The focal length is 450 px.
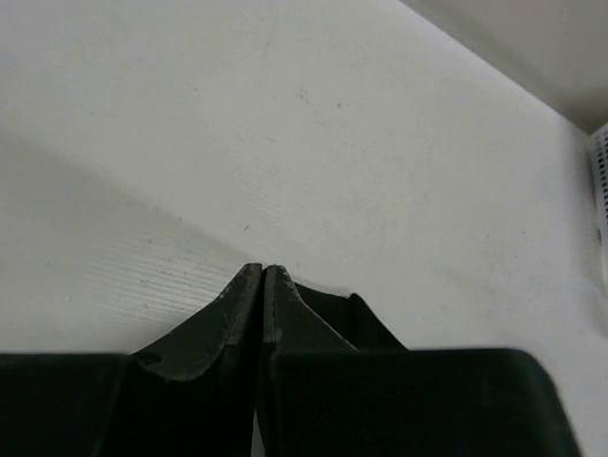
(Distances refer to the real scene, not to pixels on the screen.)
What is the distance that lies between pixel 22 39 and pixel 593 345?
2.299 feet

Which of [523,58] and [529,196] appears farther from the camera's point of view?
[523,58]

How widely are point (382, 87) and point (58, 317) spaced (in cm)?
39.3

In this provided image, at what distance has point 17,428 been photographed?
30mm

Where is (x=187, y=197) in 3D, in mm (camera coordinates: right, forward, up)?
(-89, 339, 24)

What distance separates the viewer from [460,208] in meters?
0.520

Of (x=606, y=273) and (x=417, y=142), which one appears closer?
(x=417, y=142)

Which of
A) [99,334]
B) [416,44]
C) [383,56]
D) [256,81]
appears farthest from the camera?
[416,44]

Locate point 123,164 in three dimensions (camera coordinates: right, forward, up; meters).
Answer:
(-0.131, 0.318, 0.046)

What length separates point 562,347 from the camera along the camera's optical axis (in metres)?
0.558

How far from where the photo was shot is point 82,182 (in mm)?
300

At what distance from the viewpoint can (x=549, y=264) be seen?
59.1 cm

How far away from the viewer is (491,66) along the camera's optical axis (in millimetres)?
641

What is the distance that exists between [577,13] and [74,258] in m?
0.659

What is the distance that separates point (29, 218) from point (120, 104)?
108mm

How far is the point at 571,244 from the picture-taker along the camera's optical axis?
0.634 m

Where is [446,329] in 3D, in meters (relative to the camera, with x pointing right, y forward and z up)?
(0.141, 0.456, -0.100)

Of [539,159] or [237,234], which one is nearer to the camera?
[237,234]

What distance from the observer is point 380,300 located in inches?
16.50

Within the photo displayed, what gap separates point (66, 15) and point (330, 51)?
0.831 ft

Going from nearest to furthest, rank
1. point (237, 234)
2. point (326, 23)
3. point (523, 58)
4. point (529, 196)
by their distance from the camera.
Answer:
1. point (237, 234)
2. point (326, 23)
3. point (529, 196)
4. point (523, 58)

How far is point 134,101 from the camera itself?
1.102 ft

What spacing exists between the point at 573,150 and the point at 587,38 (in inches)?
6.48
